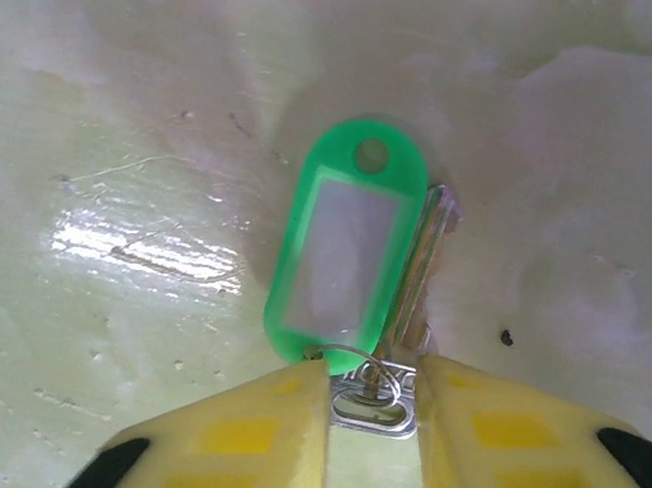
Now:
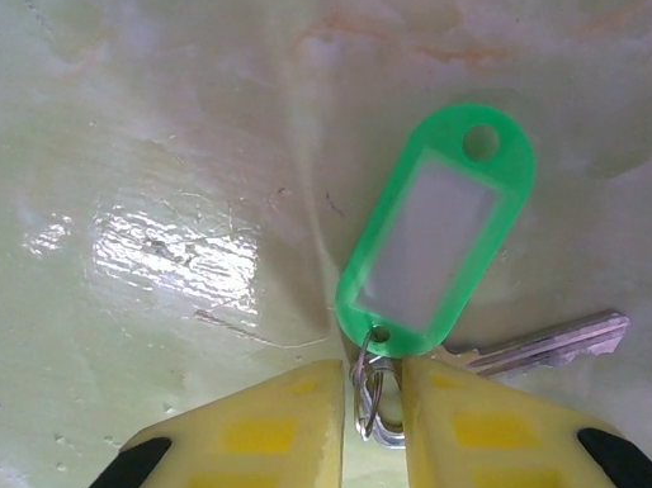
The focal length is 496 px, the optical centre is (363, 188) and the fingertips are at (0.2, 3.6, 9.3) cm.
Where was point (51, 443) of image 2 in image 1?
out of view
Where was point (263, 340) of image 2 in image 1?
[184, 275]
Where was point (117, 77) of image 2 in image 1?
[0, 4]
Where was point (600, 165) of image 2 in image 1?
[508, 65]
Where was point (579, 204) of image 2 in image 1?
[491, 109]
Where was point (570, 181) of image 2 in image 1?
[479, 85]
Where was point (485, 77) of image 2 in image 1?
out of view
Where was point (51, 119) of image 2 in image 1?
out of view
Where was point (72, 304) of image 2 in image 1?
out of view
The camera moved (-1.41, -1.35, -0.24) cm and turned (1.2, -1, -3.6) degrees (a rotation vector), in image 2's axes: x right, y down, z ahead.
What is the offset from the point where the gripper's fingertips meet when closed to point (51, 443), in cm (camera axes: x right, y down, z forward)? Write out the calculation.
Same point in image 1: out of view, so can't triangulate
Depth ≈ 10.6 cm
Right of the camera = (x - centre x) * depth / focal length = (51 - 363) * 10.6 / 496 = -6.7 cm
Down from the camera = (y - centre y) * depth / focal length = (443 - 188) * 10.6 / 496 = 5.4 cm
Offset = (right, down, depth) - fingertips = (-6.7, 5.4, 10.6) - (0.2, 3.6, 9.3) = (-6.9, 1.8, 1.3) cm
Between the fingers? no
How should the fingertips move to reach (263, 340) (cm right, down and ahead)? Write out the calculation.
Same point in image 1: (184, 275)
Lens distortion: small
Corrected for the turn = (184, 275) rotated by (-1.2, 1, 3.6) degrees = (188, 274)
Shift in x = 188 - 263 = -75 px
Pixels from centre = 188 - 363 = -175 px
Depth = (focal length * move right - pixels from centre * move ahead) / shift = (496 * (-1.41) - (-175) * (-0.24)) / (-75) = (-699.36 - 42) / (-75) = -741.36 / (-75) = 9.9 cm
Right of the camera = (x - centre x) * depth / focal length = (263 - 363) * 9.9 / 496 = -2.0 cm
Down from the camera = (y - centre y) * depth / focal length = (340 - 188) * 9.9 / 496 = 3.0 cm
Offset = (right, down, depth) - fingertips = (-2.0, 3.0, 9.9) - (0.2, 3.6, 9.3) = (-2.2, -0.6, 0.6) cm
Between the fingers? maybe
